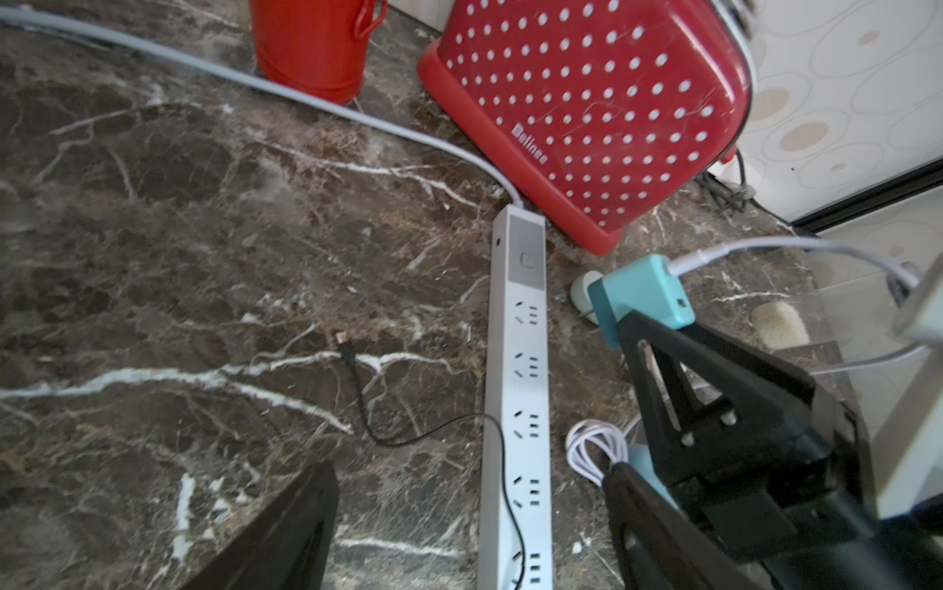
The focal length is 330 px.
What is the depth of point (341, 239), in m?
0.267
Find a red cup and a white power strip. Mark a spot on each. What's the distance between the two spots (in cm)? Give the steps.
Red cup: pixel (312, 35), depth ≈ 24.7 cm
White power strip: pixel (515, 386), depth ≈ 25.6 cm
Offset in the image plane ≈ 29.2 cm
Depth offset = 25.6 − 24.7 = 0.9 cm
Distance = √(offset in the image plane² + depth offset²) = √(29.2² + 0.9²) = 29.2 cm
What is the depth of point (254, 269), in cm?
23.5
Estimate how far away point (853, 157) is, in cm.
57.2
